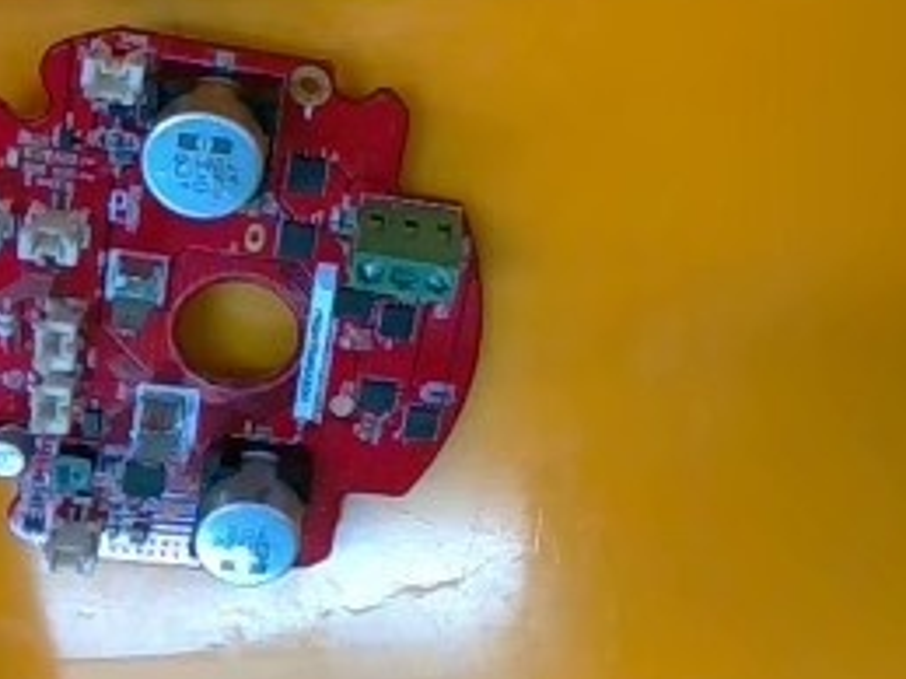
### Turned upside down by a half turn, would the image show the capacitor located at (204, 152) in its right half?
yes

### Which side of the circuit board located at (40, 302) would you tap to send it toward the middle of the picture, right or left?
left

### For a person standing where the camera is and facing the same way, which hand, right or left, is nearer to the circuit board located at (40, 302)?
left

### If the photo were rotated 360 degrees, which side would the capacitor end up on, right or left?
left

